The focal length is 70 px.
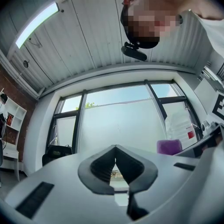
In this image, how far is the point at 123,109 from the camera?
1312 mm

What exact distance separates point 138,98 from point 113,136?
3.164 ft

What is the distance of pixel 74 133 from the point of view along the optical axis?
3.815ft

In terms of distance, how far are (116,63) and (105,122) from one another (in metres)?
1.409

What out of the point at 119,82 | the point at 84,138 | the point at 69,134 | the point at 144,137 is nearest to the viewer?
the point at 144,137

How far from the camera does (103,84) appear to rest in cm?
162.2

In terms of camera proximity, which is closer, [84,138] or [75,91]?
[84,138]

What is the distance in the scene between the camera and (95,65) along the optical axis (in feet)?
4.649

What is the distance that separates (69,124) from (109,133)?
1014 millimetres

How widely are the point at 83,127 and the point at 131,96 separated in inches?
49.00

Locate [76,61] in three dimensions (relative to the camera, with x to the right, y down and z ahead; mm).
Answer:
(-865, -1210, 1236)

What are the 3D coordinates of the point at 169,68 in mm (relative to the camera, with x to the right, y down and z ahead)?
(1549, -1172, 1229)

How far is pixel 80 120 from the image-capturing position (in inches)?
52.18

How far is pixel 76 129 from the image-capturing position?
3.920 ft

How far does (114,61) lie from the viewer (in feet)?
4.472

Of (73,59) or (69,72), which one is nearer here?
(73,59)

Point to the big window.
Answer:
(118,118)

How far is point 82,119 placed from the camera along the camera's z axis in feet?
4.530
